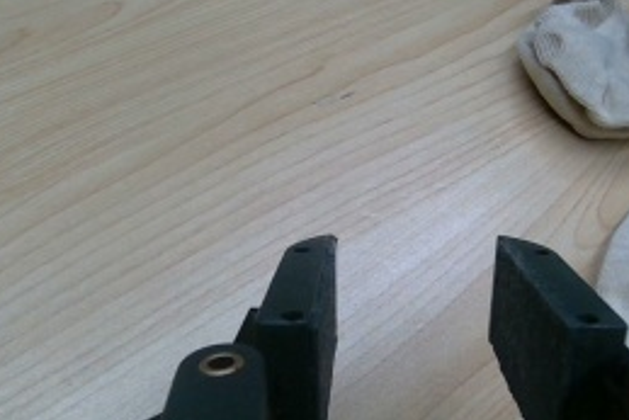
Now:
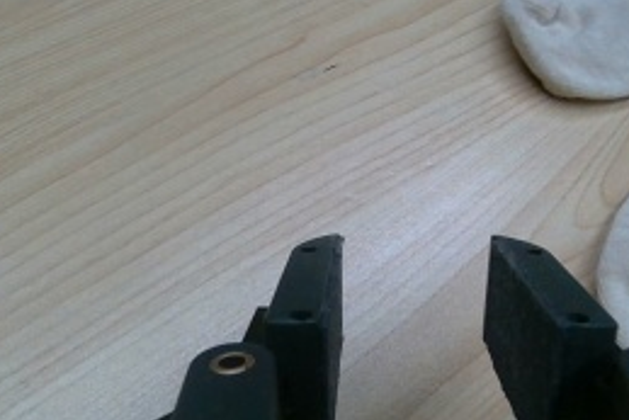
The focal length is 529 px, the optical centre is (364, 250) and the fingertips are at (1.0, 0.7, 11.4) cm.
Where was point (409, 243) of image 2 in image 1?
[423, 259]
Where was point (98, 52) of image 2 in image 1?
[129, 74]
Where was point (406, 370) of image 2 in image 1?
[422, 375]
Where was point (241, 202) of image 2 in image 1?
[266, 218]
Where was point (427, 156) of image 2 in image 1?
[439, 178]
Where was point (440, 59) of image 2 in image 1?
[450, 89]
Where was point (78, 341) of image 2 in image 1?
[117, 343]
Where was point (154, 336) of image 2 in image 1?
[188, 340]
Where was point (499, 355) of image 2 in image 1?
[506, 356]
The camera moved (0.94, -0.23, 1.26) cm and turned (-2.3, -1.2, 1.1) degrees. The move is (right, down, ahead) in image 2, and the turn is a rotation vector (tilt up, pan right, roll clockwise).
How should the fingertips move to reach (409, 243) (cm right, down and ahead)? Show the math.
In image 1: (423, 259)
Lens distortion: small
Without the rotation = (423, 259) rotated by (2.3, 1.2, -1.1) degrees = (434, 237)
Shift in x = 434 - 409 = 25 px
Pixels from centre = 434 - 364 = 70 px
Depth = (focal length * move right - pixels from centre * move ahead) / shift = (529 * 0.94 - 70 * 1.26) / 25 = (497.26 - 88.2) / 25 = 409.06 / 25 = 16.4 cm
Right of the camera = (x - centre x) * depth / focal length = (409 - 364) * 16.4 / 529 = 1.4 cm
Down from the camera = (y - centre y) * depth / focal length = (243 - 250) * 16.4 / 529 = -0.2 cm
From the fingertips = (right, down, depth) - fingertips = (1.4, -0.2, 16.4) - (1.0, 0.7, 11.4) = (0.4, -0.9, 5.0) cm
If I closed now, would that point be between the fingertips? no
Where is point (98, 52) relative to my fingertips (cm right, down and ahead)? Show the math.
In image 1: (129, 74)
Lens distortion: small
Without the rotation = (129, 74) rotated by (2.3, 1.2, -1.1) degrees = (135, 56)
Shift in x = 135 - 98 = 37 px
Pixels from centre = 135 - 364 = -229 px
Depth = (focal length * move right - pixels from centre * move ahead) / shift = (529 * 0.94 - (-229) * 1.26) / 37 = (497.26 - (-288.54)) / 37 = 785.8 / 37 = 21.2 cm
Right of the camera ~ -10.8 cm
Down from the camera ~ -8.0 cm
From the fingertips = (right, down, depth) - fingertips = (-10.8, -8.0, 21.2) - (1.0, 0.7, 11.4) = (-11.8, -8.7, 9.8) cm
If I closed now, would that point be between the fingertips? no
